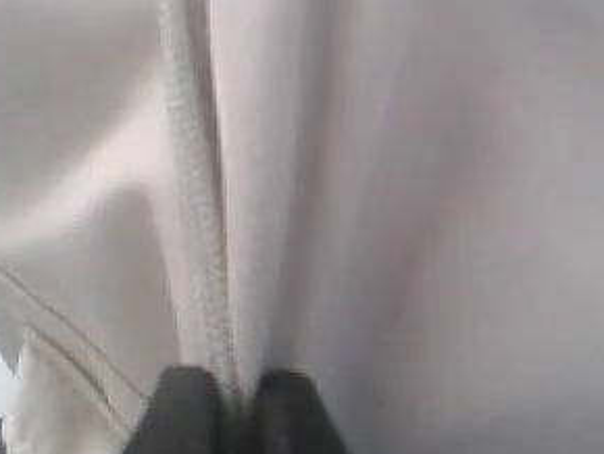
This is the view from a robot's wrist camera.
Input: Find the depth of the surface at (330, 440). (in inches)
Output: 4 inches
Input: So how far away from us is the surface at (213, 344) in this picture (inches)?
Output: 5 inches
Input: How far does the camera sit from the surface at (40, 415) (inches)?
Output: 7 inches
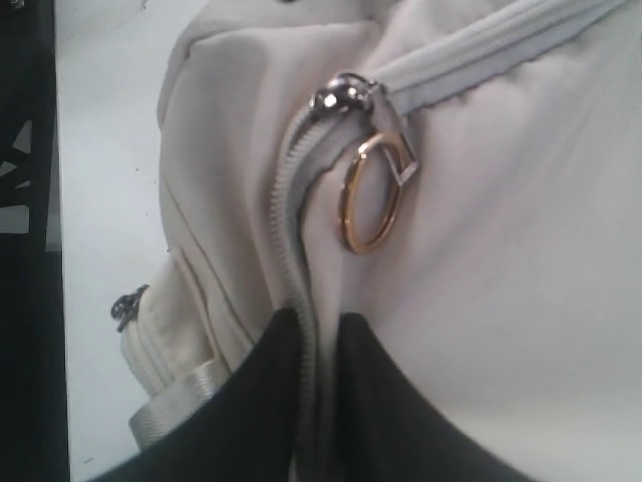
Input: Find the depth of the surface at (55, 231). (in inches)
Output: 13 inches
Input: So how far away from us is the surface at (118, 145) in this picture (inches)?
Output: 14 inches
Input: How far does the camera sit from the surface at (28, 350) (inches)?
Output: 13 inches
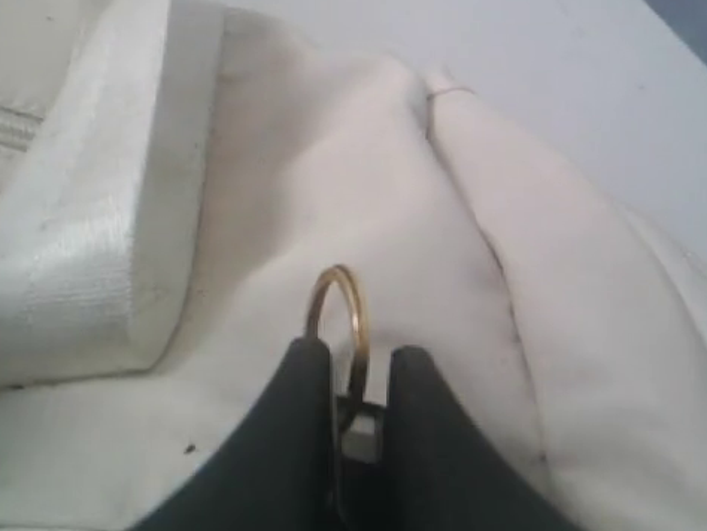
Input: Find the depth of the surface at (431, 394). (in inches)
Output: 4 inches
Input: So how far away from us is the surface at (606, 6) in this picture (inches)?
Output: 13 inches
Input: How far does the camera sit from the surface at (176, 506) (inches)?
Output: 3 inches
